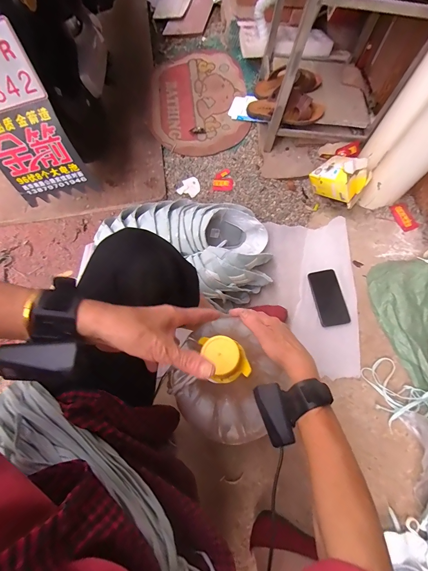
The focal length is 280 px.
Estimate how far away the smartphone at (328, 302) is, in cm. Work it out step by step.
Opposite edges: (320, 270), (337, 326)
Physical size parallel to the image plane ≈ 15.9 cm
Size in pixels = √((337 - 320)² + (326 - 270)²) = 59 px
Distance from the camera = focal length · physical size / size in pixels = 280 · 15.9 / 59 = 75.5 cm
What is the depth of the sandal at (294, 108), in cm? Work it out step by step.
Opposite edges: (251, 101), (322, 116)
Physical size parallel to the image plane ≈ 23.6 cm
Size in pixels = √((322 - 251)² + (116 - 101)²) = 73 px
Distance from the camera = focal length · physical size / size in pixels = 280 · 23.6 / 73 = 90.5 cm
